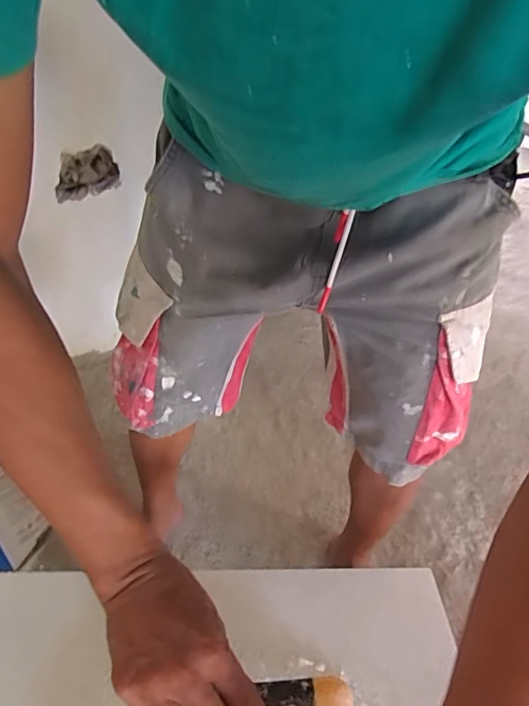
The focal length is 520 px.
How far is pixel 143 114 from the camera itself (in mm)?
1087

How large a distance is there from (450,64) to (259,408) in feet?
3.565

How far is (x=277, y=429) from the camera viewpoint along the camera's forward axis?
126.1 centimetres

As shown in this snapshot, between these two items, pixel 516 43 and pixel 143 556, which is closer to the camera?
pixel 516 43

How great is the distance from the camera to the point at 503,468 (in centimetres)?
125.7

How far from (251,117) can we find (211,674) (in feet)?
1.004

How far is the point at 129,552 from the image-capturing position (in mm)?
315

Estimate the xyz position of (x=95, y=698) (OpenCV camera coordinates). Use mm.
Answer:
(-183, 376, 511)

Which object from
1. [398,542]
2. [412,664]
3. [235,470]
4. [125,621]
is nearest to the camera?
[125,621]

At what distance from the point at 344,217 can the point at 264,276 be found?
99 millimetres

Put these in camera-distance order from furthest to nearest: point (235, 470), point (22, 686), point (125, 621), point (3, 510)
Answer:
point (235, 470)
point (3, 510)
point (22, 686)
point (125, 621)

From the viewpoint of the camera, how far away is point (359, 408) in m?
0.696

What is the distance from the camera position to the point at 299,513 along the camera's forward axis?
1.103m

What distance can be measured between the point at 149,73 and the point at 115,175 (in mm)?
199

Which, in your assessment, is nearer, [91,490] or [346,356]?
[91,490]

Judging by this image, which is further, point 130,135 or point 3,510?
point 130,135

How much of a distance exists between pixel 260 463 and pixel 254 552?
0.748 feet

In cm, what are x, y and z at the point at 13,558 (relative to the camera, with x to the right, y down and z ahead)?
(-48.4, 39.7, 91.6)

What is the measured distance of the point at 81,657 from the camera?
544 mm

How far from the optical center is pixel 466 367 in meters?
0.598

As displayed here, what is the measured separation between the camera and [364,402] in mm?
678

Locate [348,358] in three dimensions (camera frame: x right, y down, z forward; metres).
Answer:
(0.102, 0.010, 0.660)

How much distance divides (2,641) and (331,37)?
2.167 feet
